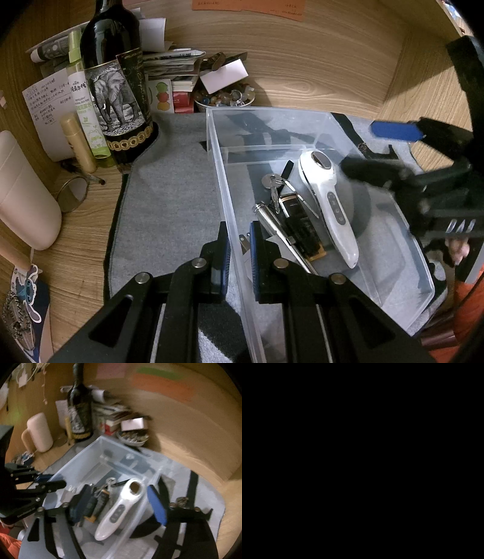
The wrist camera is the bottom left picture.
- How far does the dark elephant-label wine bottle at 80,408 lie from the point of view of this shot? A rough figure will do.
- 205 millimeters.
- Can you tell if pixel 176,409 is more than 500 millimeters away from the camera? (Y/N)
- N.
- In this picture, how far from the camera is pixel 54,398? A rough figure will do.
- 249 millimeters.
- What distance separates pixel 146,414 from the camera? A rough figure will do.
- 292 millimeters.
